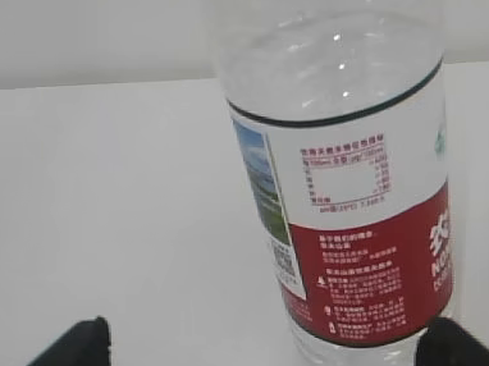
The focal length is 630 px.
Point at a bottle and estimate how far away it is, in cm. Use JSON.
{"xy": [325, 12], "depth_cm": 15.8}
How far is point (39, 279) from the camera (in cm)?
33.2
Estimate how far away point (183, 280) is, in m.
0.307
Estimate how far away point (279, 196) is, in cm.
18.1
